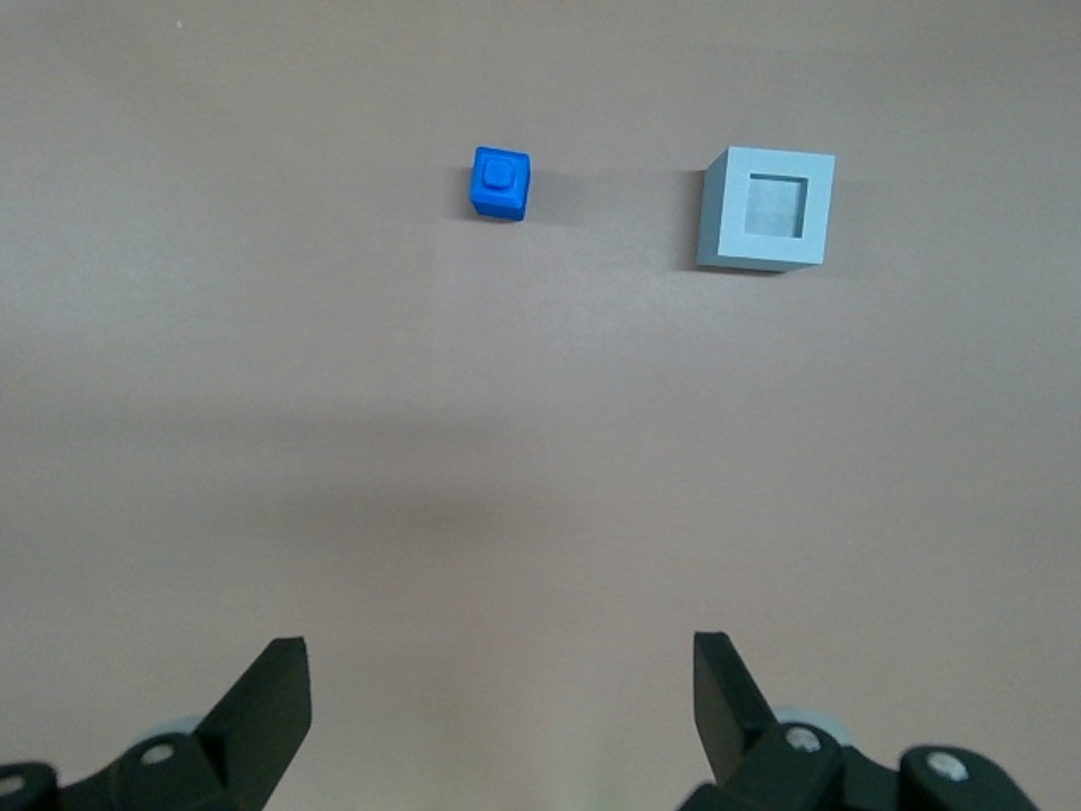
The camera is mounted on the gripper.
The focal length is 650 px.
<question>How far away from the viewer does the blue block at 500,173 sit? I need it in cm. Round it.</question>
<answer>Roughly 54cm.</answer>
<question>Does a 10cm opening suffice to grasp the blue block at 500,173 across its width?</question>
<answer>Yep.</answer>
